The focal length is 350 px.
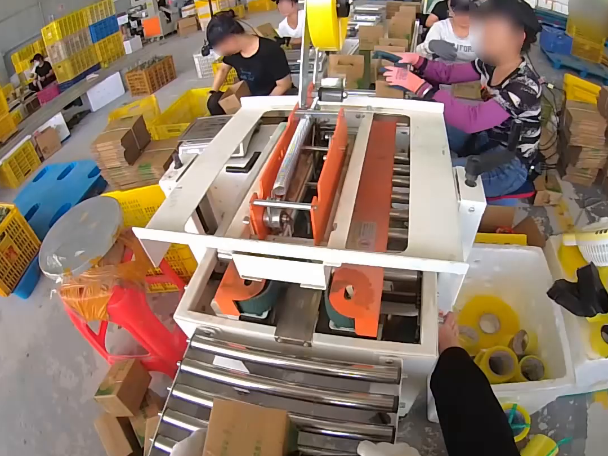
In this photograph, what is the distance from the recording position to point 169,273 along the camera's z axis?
49.56 inches

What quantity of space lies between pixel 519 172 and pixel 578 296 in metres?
0.68

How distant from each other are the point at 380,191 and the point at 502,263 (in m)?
0.64

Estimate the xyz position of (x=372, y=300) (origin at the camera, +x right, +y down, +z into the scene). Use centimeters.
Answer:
(11.6, 12.4, 57.6)

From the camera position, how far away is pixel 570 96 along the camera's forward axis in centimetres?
249.1

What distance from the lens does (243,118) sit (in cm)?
83.9

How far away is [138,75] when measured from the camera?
3.74 metres

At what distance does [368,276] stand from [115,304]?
0.74m

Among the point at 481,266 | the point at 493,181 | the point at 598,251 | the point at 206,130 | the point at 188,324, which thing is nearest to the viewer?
the point at 188,324

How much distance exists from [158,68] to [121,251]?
3.82 m

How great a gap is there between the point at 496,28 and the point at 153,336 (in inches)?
62.24

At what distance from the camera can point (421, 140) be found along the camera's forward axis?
67.7 centimetres

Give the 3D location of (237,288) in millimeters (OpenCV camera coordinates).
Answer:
(-124, 110, 620)

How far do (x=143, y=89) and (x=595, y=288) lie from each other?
4.68 meters

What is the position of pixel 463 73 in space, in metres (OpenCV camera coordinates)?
(0.688, -0.699, 1.304)

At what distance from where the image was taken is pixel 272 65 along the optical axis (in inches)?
78.65

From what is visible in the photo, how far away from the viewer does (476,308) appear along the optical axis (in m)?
1.13

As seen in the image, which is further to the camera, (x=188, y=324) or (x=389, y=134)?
(x=389, y=134)

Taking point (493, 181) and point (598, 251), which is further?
point (493, 181)

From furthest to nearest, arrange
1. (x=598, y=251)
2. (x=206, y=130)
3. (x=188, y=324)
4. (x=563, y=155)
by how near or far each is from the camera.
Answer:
(x=563, y=155)
(x=206, y=130)
(x=598, y=251)
(x=188, y=324)

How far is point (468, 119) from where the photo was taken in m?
1.01

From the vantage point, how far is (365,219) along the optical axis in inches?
28.35

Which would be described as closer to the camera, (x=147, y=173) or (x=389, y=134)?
(x=389, y=134)
